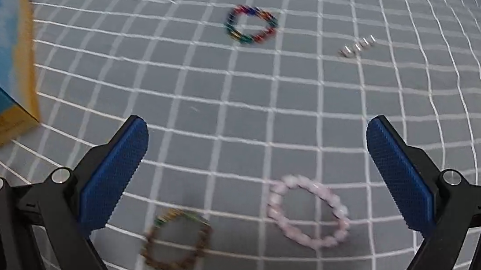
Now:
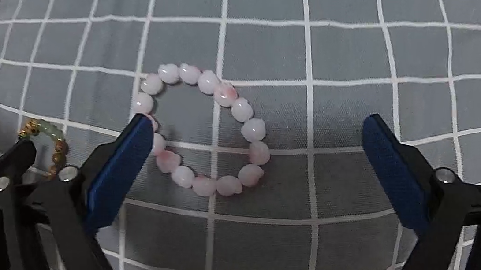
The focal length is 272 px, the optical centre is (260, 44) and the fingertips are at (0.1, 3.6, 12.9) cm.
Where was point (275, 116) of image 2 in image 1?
[351, 203]
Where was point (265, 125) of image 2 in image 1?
[347, 208]
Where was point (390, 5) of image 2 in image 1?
[411, 137]
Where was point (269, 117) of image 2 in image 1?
[348, 204]
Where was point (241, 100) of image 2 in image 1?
[335, 196]
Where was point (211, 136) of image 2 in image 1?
[316, 216]
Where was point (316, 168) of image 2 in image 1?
[374, 228]
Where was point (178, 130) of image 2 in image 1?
[297, 214]
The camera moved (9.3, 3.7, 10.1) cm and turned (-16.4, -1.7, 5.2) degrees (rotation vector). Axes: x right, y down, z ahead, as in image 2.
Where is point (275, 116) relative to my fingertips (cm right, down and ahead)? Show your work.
Match in image 1: (351, 203)
Lens distortion: too large to triangulate
Estimated depth ≈ 13.7 cm
Right of the camera = (x − centre x) × depth ÷ focal length = (275 − 260) × 13.7 ÷ 272 = 0.8 cm
Down from the camera = (y − centre y) × depth ÷ focal length = (116 − 44) × 13.7 ÷ 272 = 3.6 cm
From the fingertips = (right, down, depth) − fingertips = (0.8, 3.6, 13.7) − (0.1, 3.6, 12.9) = (0.7, 0.0, 0.8) cm
Between the fingers? maybe
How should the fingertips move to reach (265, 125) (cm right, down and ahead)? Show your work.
Match in image 1: (347, 208)
Lens distortion: too large to triangulate
Estimated depth ≈ 13.5 cm
Right of the camera ≈ 0.3 cm
Down from the camera ≈ 4.2 cm
From the fingertips = (right, down, depth) − fingertips = (0.3, 4.2, 13.5) − (0.1, 3.6, 12.9) = (0.2, 0.6, 0.6) cm
Between the fingers? yes
